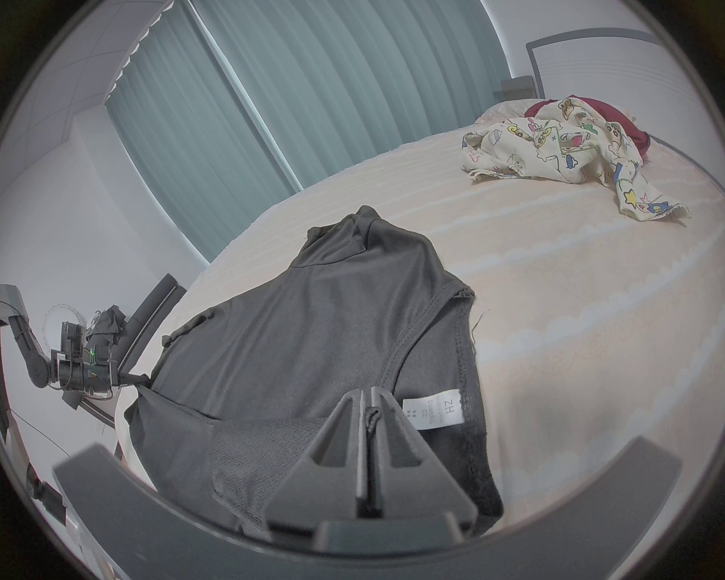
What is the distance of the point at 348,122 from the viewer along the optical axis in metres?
1.08

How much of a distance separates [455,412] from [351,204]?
442mm

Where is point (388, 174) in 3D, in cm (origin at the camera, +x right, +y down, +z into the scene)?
(7.7, -33.8, 51.8)

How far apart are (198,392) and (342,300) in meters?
0.23

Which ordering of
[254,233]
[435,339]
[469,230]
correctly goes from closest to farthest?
[435,339] < [469,230] < [254,233]

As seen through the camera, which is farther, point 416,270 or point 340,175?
point 340,175

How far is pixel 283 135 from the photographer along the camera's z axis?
3.729ft

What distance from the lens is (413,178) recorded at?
0.40 metres

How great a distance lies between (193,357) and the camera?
0.26 meters

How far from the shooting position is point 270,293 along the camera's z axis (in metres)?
0.27

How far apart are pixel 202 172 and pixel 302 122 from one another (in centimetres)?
102.9

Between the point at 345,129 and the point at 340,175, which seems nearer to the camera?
the point at 340,175

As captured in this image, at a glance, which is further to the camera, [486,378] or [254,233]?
[254,233]

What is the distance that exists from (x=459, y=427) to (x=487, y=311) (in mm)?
81

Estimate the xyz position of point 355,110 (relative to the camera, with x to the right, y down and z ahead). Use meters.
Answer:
(-0.041, -1.200, 1.023)

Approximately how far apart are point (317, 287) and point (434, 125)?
4.947 feet

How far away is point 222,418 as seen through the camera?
142 mm

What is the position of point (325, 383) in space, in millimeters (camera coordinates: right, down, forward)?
(-27, 69, 135)

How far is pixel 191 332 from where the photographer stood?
33.2cm

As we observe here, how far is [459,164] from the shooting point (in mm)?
358

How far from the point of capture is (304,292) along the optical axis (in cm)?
23.4

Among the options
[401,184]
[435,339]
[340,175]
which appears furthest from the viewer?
[340,175]

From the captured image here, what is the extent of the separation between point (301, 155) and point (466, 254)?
155.0 centimetres
